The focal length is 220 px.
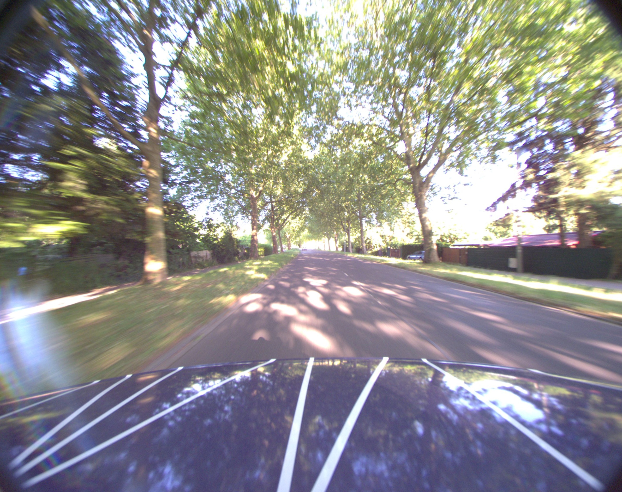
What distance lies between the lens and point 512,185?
599 inches

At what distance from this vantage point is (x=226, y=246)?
27097 millimetres

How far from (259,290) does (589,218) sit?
15993mm

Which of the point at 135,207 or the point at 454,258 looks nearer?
the point at 135,207

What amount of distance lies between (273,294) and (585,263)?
16048 mm

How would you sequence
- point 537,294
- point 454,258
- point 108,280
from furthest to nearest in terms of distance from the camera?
point 454,258 → point 108,280 → point 537,294

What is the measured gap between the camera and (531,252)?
14.1 metres

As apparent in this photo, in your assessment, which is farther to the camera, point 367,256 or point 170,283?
point 367,256

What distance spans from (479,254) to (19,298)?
89.8 ft

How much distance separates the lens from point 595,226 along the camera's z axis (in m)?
9.52

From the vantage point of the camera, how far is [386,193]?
2169 centimetres

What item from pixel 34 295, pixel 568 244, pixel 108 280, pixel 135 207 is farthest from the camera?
pixel 568 244

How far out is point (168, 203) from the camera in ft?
40.5

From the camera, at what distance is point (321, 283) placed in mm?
9649

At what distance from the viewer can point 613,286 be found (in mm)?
9369

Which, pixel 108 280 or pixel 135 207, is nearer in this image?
pixel 135 207

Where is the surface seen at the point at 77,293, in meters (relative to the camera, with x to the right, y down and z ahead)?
(-10.59, 2.04, 9.88)

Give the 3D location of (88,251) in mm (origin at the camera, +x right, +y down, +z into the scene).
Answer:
(-13389, 184, 13088)

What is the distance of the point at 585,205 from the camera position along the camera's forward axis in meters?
9.42

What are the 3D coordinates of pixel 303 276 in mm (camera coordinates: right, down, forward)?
(-465, 1517, 11752)

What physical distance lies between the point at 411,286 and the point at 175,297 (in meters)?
8.13

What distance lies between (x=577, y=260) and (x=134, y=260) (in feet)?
81.9

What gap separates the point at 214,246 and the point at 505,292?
25.0 meters
